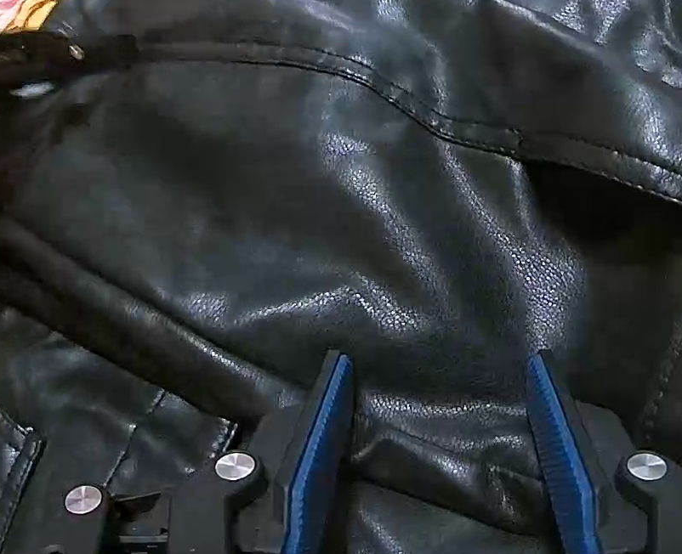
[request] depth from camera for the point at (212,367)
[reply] Looks like 13.4 cm.
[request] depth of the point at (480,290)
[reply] It's 12.0 cm away.
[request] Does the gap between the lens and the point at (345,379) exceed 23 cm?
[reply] no
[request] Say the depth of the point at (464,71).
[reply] Approximately 14.0 cm.
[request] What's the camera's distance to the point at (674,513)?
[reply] Its depth is about 5.8 cm.
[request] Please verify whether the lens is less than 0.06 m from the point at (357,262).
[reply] no
